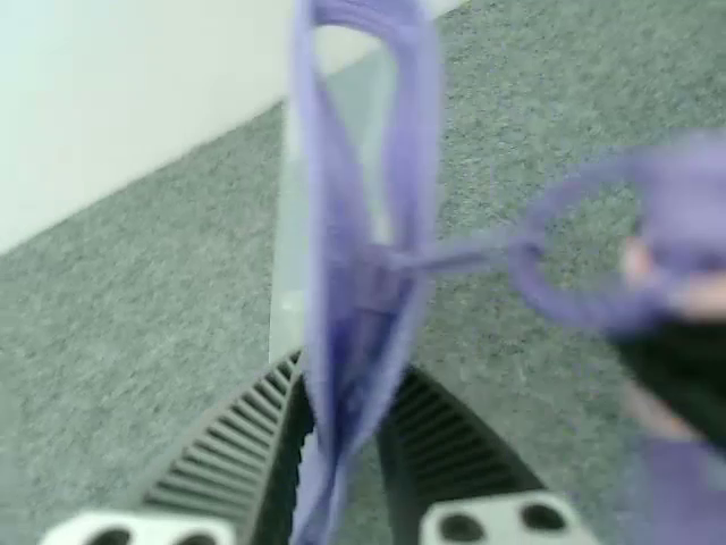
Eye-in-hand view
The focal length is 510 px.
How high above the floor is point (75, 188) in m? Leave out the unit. 0.021
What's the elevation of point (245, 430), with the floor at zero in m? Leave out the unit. 0.181
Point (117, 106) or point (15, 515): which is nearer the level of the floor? point (15, 515)
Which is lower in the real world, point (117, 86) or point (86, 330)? point (86, 330)
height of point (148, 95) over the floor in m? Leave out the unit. 0.059
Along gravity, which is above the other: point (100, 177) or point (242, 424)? point (242, 424)
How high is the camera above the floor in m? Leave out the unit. 0.271
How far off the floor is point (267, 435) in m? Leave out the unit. 0.181
